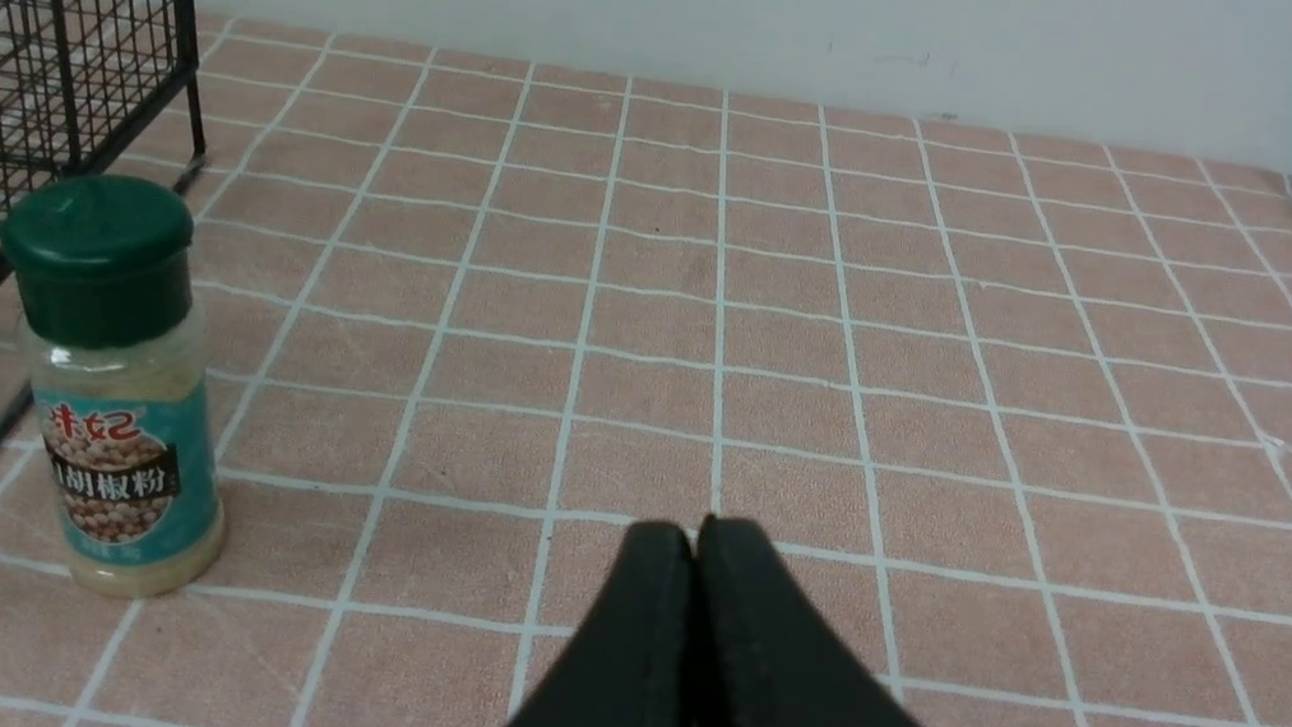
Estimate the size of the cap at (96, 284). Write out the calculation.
Real span: about 3.8 cm
Edge pixels: (96, 176), (96, 348)
Apparent span = 348 - 176 = 172 px
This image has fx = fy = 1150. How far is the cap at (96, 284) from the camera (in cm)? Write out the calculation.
Distance = focal length * real span / apparent span = 1150 * 3.8 / 172 = 25.4 cm
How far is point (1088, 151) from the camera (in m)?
0.588
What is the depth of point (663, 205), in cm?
49.0
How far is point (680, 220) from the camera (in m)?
0.483
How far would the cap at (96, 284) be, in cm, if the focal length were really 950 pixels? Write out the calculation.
Distance = focal length * real span / apparent span = 950 * 3.8 / 172 = 21.0 cm
